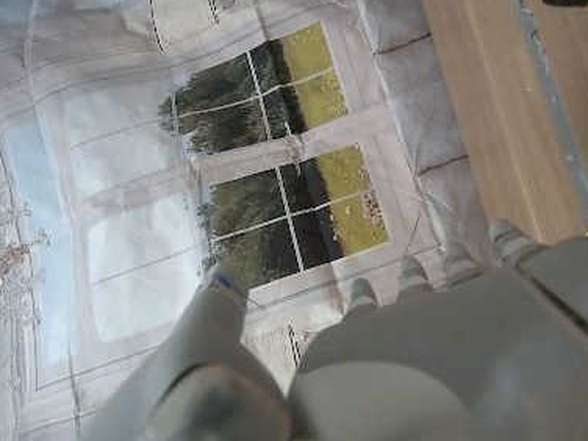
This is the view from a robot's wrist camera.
Question: Find the depth of the surface at (197, 210). In mm, please.
Answer: 522

Question: Has the surface at (152, 55) got more than 1000 millimeters of space between it and the camera? Return a boolean.
Answer: False

Question: Depth of the surface at (571, 202) from the viewer (mm)?
Answer: 217

